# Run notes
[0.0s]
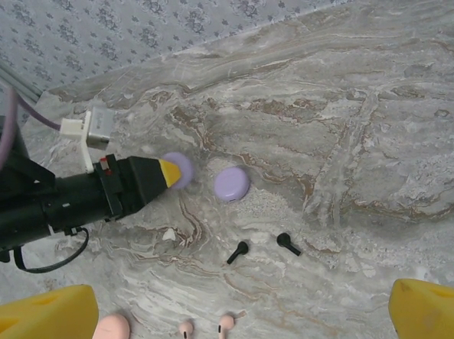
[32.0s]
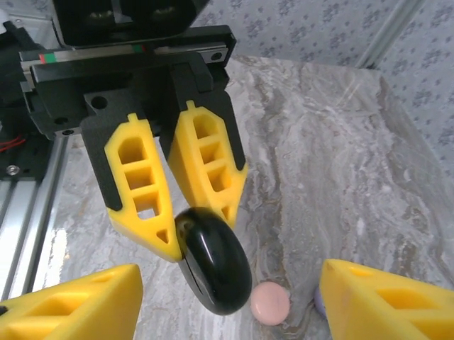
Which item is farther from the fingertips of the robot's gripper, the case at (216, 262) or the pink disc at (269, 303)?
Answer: pink disc
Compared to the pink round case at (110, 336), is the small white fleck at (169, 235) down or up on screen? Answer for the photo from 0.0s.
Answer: up
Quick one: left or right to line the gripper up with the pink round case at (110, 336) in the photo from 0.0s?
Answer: left
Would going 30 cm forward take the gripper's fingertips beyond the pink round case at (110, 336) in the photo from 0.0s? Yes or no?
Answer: yes
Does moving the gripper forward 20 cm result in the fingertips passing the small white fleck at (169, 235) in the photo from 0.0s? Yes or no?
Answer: no
